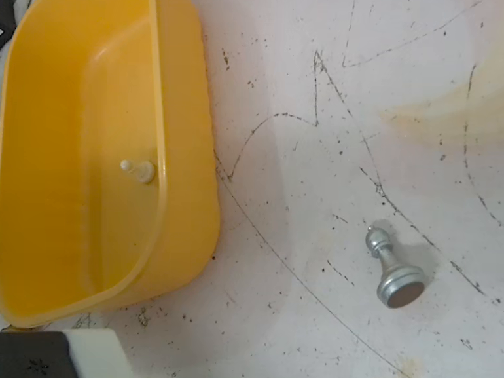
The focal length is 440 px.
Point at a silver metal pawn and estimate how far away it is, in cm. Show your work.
Location: (402, 285)
Endpoints: (389, 234), (405, 304)
Span in the image = √((405 − 389)² + (304 − 234)²) = 72 px
Physical span ≈ 3.6 cm
Distance from the camera = focal length × physical span / span in the image = 440 × 3.6 / 72 = 22.0 cm
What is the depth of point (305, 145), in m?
0.282
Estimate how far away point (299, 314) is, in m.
0.259
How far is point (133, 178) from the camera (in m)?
0.345
